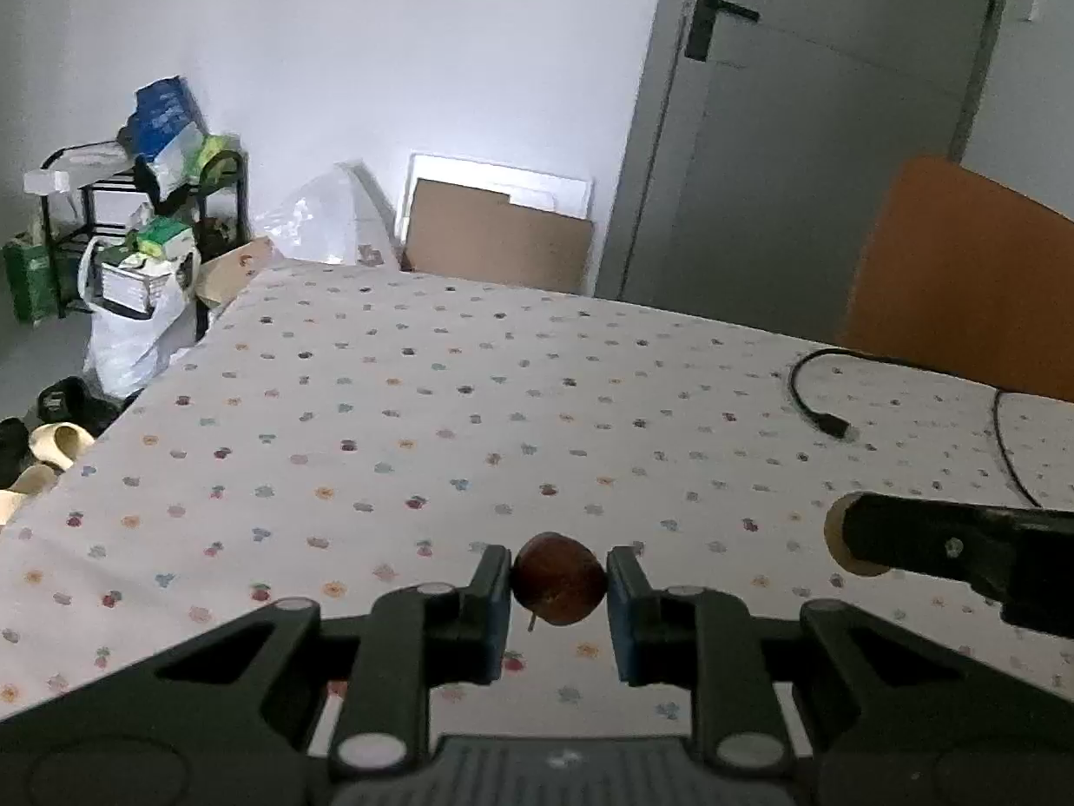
[request] Which lies at a shorter distance from the camera: the chair or the bench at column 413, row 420? Tell me briefly.
[reply] Should be the bench.
[request] Ignore everything else; how wide is the small dark-red round fruit (mm)? Tell me briefly.
[reply] Somewhere near 22 mm.
[request] how far away is the small dark-red round fruit from the camera in this shot
Report lengths in mm. Tell me briefly.
[reply] I'd estimate 144 mm.
